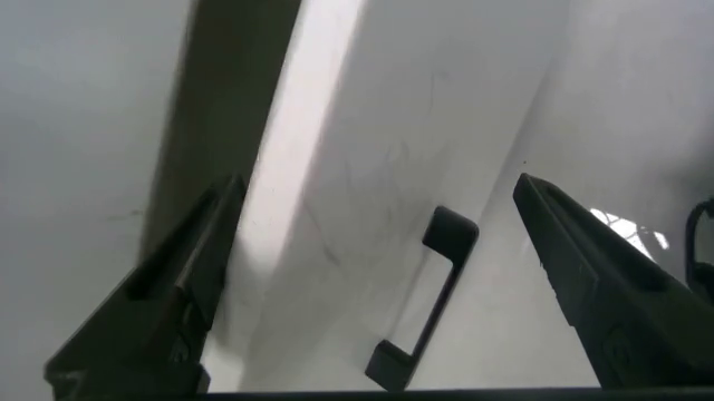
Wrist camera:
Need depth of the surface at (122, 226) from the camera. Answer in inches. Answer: 5 in
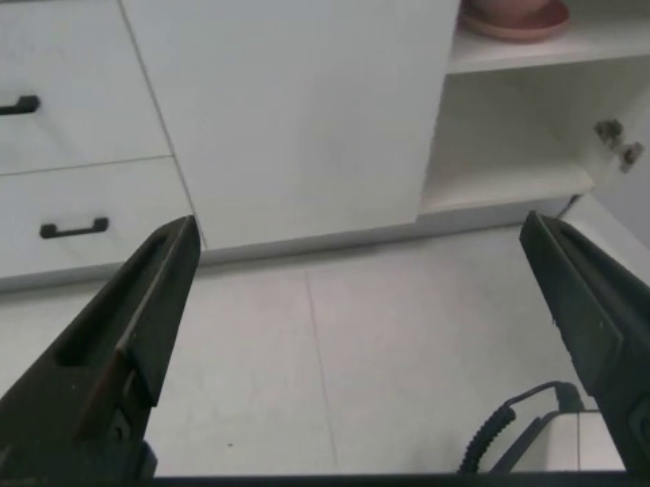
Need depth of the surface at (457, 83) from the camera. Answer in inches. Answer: 44 in
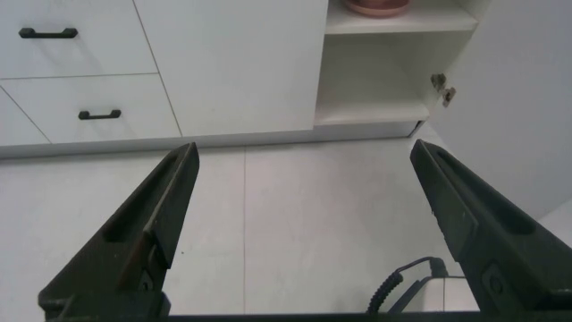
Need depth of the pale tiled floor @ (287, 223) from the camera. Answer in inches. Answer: 32 in
